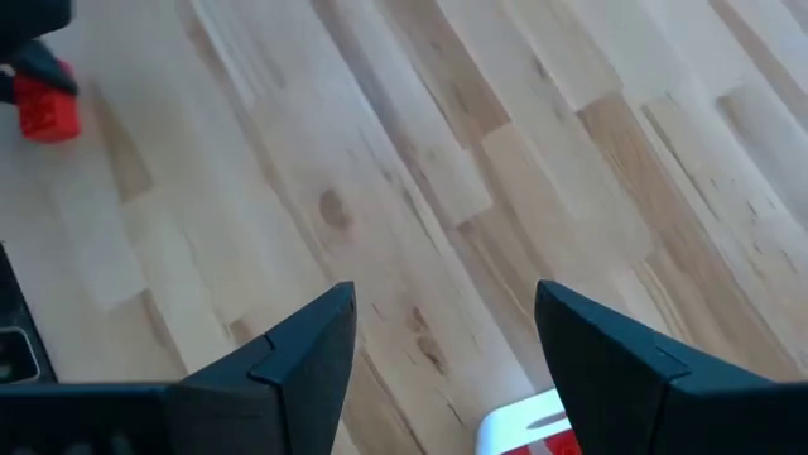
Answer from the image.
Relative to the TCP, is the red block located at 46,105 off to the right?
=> No.
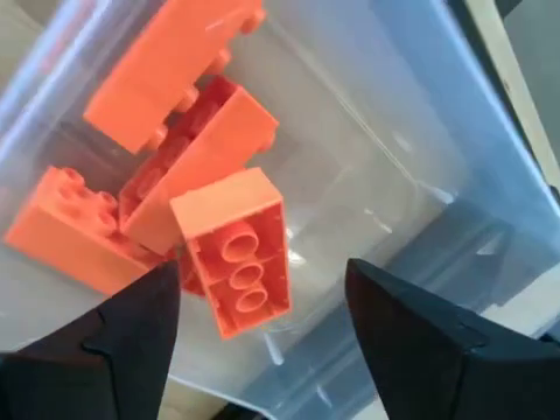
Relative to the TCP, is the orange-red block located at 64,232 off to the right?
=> No.
